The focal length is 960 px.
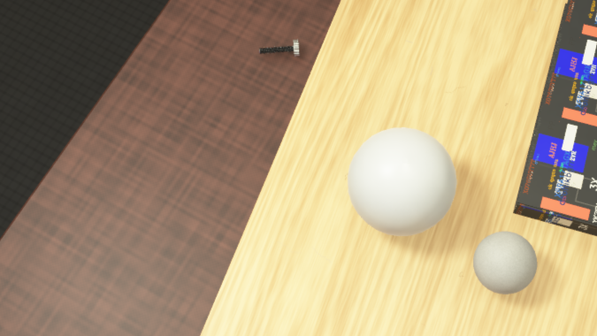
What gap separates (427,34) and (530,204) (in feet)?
0.477

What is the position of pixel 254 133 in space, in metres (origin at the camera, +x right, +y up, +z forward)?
(-0.030, 0.023, 0.645)

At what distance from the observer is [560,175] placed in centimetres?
60.5

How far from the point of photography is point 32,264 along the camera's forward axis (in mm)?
616

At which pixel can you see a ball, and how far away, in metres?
(505, 263), 0.565 metres

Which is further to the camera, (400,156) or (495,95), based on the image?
(495,95)

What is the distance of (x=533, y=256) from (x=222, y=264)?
19.2 centimetres

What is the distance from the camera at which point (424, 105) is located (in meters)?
0.647

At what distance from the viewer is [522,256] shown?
22.29 inches

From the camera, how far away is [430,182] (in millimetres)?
560

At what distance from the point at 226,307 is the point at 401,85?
0.191m

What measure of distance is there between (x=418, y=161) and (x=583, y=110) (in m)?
0.134

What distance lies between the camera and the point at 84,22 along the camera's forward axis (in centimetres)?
171.2

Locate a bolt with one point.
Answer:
(282, 49)

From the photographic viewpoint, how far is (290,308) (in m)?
0.598

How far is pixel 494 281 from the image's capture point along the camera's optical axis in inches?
22.43

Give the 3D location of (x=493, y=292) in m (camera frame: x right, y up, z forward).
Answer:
(0.118, -0.075, 0.582)
